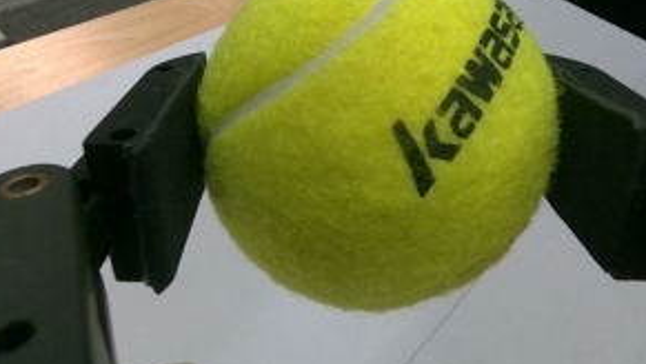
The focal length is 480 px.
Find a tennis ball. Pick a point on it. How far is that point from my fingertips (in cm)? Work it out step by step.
Where the fingertips would meet: at (358, 108), depth ≈ 10.8 cm
Tennis ball: at (378, 100), depth ≈ 7.4 cm
Ahead = object depth − fingertip depth = 7.4 − 10.8 = -3.4 cm
Right of the fingertips ≈ 0.2 cm
Down from the fingertips ≈ 0.0 cm
Distance = √(ahead² + right² + down²) = √((-3.4)² + 0.2² + 0.0²) = 3.4 cm
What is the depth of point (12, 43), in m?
1.418
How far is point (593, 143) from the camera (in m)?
0.088
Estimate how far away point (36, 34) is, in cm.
146.7
